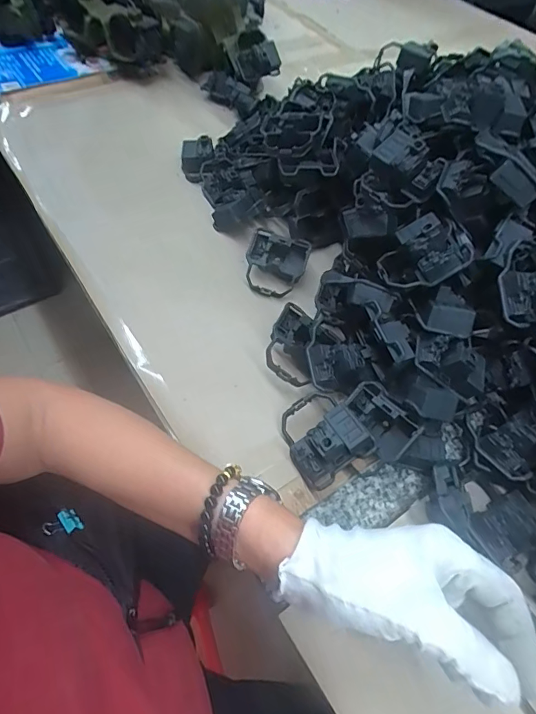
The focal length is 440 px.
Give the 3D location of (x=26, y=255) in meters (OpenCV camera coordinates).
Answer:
(-0.645, -0.269, 1.171)

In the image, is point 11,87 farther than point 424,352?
Yes

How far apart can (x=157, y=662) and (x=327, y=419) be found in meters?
0.223

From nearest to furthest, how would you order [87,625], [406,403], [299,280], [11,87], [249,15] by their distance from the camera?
[87,625] < [406,403] < [299,280] < [11,87] < [249,15]

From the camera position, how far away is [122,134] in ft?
2.446

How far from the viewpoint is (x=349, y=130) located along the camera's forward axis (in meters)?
0.549

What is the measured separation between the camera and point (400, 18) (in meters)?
1.116

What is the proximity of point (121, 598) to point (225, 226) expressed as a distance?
1.374 ft

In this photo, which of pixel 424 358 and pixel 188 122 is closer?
pixel 424 358

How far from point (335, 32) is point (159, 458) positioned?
110.3cm

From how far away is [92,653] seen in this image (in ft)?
0.829

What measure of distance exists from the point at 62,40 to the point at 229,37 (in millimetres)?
268

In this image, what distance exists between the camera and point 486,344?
0.429 metres

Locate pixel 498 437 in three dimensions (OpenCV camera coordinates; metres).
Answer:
(0.198, 0.069, 0.377)

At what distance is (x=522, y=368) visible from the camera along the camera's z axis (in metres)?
0.402

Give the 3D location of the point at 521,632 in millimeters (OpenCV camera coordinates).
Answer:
(132, 144, 229)

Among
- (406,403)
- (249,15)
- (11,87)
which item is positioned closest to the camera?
(406,403)

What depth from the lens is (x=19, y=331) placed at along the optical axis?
134.2cm

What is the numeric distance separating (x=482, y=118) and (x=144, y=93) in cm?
54.1

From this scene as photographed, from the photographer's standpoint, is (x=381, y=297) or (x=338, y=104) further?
(x=338, y=104)

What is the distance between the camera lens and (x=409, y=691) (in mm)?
318

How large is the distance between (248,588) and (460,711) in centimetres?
71.1

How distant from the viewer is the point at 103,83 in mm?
732
